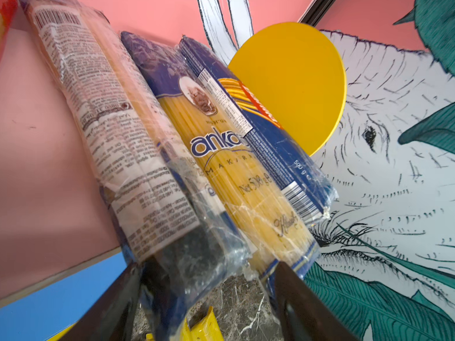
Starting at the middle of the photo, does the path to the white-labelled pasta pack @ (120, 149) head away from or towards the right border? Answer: away from
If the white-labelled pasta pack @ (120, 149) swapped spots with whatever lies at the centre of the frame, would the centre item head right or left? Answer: left
